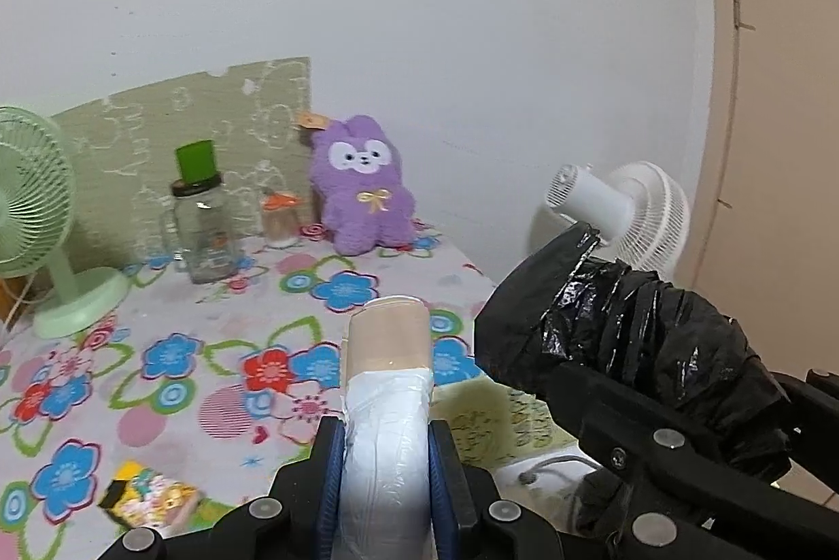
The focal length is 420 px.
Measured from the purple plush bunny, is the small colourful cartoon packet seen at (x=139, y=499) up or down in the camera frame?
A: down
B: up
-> A
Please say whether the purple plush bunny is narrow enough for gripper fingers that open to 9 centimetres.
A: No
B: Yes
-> A
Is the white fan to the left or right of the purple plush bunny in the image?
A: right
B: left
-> A
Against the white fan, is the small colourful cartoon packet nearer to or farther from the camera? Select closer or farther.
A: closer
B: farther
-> A
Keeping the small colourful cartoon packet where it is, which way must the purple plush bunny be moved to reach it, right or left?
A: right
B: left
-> B
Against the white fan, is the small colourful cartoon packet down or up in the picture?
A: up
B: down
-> B
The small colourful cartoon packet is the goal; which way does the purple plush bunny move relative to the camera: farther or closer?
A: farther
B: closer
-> B
